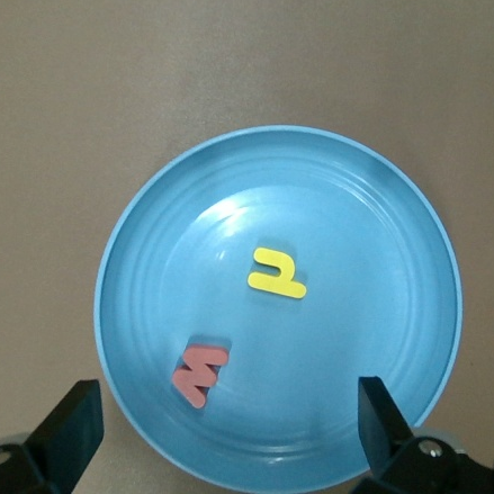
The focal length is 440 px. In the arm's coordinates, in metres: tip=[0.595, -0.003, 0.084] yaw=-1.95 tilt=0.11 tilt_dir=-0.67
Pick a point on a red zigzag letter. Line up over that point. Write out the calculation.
Red zigzag letter: at (196, 376)
Spot straight below the gripper: (234, 328)
Gap right in the image ≈ -0.022 m
Gap up in the image ≈ -0.025 m
Image right, in the arm's axes = (cos(yaw), sin(yaw)) = (cos(-1.95), sin(-1.95)) = (-0.370, -0.929)
Image up, in the arm's axes = (-sin(yaw), cos(yaw)) = (0.929, -0.370)
Move = gap right * image right + gap up * image up = -0.022 * (-0.370, -0.929) + (-0.025) * (0.929, -0.370) = (-0.015, 0.030) m
Goal = tip + move = (0.595, -0.003) + (-0.015, 0.030) = (0.580, 0.027) m
Length of the move = sqrt((-0.015)^2 + 0.030^2) = 0.034 m
Lined up already (within 0.02 m)? 0.034 >= 0.02, so no
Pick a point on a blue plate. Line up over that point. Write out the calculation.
Blue plate: at (308, 195)
Spot straight below the gripper: (234, 328)
Gap right in the image ≈ 0.043 m
Gap up in the image ≈ 0.076 m
Image right, in the arm's axes = (cos(yaw), sin(yaw)) = (cos(-1.95), sin(-1.95)) = (-0.370, -0.929)
Image up, in the arm's axes = (-sin(yaw), cos(yaw)) = (0.929, -0.370)
Move = gap right * image right + gap up * image up = 0.043 * (-0.370, -0.929) + 0.076 * (0.929, -0.370) = (0.055, -0.068) m
Goal = tip + move = (0.595, -0.003) + (0.055, -0.068) = (0.650, -0.071) m
Length of the move = sqrt(0.055^2 + (-0.068)^2) = 0.087 m
Lined up already (within 0.02 m)? 0.087 >= 0.02, so no
